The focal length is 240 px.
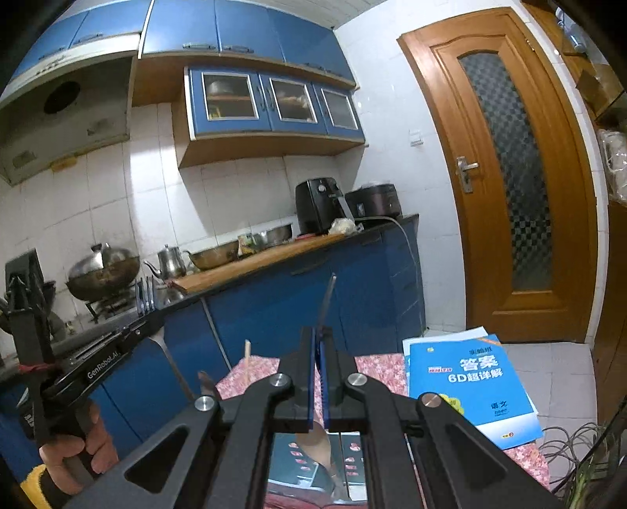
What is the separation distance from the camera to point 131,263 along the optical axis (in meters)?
0.61

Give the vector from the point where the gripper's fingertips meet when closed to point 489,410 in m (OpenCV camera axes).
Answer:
(0.244, 0.157, 0.098)

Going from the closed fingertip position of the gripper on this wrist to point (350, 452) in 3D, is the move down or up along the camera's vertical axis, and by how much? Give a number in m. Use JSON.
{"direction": "down", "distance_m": 0.145}

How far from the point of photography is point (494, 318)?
3.422ft

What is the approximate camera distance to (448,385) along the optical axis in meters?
0.31

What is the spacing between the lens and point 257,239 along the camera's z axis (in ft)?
3.60

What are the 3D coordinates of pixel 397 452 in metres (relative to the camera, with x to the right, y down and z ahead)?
(0.021, 0.045, 0.045)

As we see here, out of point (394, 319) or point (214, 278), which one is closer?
point (214, 278)

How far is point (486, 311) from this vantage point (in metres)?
1.08

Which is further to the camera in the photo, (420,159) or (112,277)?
(420,159)

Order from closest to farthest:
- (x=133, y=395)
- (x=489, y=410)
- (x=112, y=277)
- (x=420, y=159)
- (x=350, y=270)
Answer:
(x=489, y=410), (x=133, y=395), (x=112, y=277), (x=350, y=270), (x=420, y=159)

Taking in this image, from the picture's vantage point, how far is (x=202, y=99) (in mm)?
718

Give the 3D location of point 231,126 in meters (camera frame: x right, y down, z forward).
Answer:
(-0.342, -0.600, 0.814)

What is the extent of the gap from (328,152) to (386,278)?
946 mm

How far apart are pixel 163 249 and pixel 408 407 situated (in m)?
1.06

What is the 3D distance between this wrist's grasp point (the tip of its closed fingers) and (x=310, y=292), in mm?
713

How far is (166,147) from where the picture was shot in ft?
2.96

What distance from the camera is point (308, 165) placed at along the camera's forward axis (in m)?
1.47

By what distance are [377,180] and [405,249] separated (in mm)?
512

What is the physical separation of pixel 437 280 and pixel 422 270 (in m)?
0.12

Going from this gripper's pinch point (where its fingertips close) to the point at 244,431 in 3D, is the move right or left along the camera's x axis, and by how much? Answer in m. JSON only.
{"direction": "left", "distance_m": 0.020}

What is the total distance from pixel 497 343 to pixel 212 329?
695mm

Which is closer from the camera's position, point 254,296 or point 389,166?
point 254,296

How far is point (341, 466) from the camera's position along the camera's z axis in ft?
0.65

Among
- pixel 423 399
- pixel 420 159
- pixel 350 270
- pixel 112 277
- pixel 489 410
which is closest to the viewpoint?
pixel 423 399

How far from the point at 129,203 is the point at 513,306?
1.96 metres

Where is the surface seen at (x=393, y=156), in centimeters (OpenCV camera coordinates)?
(49.1, -71.8, 131.2)
